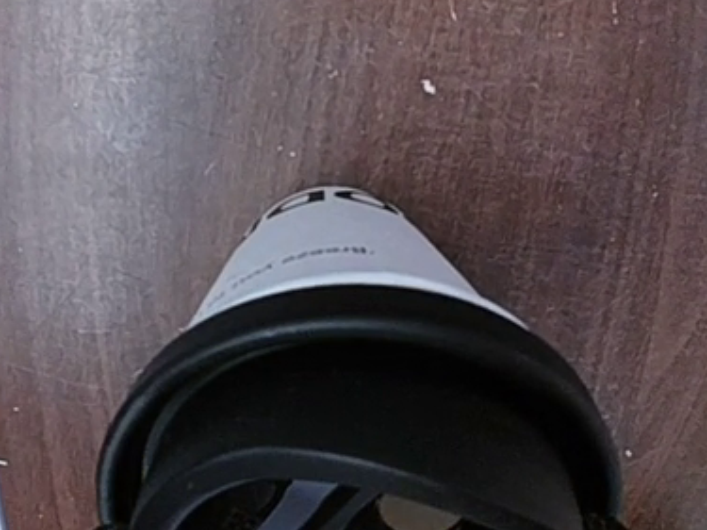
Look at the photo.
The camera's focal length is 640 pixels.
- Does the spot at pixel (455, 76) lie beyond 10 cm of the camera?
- Yes.
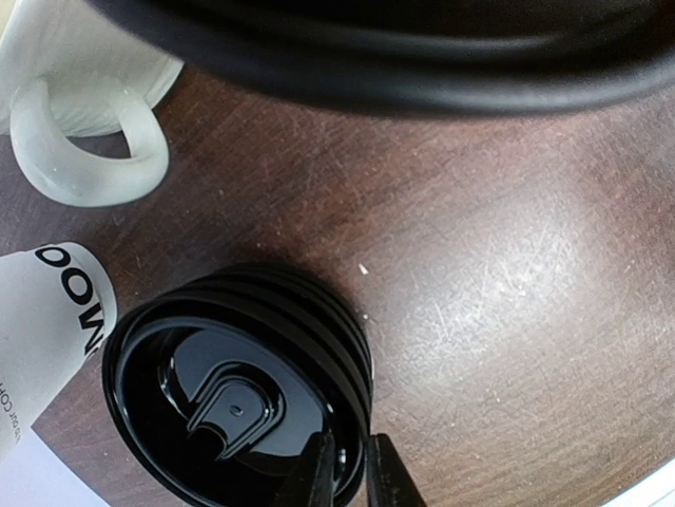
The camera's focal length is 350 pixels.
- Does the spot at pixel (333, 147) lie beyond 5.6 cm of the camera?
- Yes.
